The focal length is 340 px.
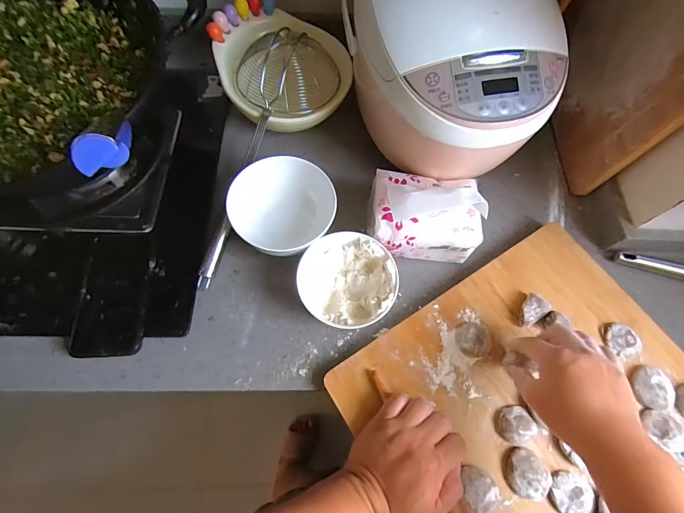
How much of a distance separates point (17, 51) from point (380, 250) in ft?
1.713

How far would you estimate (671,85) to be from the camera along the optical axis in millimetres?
374

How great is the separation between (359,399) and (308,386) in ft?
0.213

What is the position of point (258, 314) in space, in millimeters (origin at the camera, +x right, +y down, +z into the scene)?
(-105, 73, 431)

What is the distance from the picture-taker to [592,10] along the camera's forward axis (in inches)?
18.72

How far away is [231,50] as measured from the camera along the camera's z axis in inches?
19.78

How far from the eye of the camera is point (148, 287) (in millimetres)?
423

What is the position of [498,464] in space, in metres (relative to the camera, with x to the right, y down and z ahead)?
(0.162, 0.215, 0.357)

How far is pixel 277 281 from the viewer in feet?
1.462

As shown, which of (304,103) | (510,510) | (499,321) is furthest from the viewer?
(304,103)

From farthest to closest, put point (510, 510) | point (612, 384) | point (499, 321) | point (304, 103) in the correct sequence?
1. point (304, 103)
2. point (499, 321)
3. point (510, 510)
4. point (612, 384)

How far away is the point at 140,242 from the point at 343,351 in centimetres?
29.4

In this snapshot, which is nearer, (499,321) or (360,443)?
(360,443)

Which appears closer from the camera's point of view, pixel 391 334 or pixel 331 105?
pixel 391 334

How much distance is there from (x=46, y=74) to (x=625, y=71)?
69.9 centimetres

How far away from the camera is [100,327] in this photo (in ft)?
1.314

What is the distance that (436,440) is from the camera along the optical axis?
329 mm

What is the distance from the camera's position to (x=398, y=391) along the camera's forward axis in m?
0.381

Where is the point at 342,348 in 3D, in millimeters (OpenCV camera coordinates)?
(1, 112, 419)

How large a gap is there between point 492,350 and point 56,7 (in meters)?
0.683

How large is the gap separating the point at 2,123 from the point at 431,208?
46.2cm

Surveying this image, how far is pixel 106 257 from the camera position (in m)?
0.435

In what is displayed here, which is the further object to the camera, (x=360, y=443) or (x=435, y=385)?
(x=435, y=385)
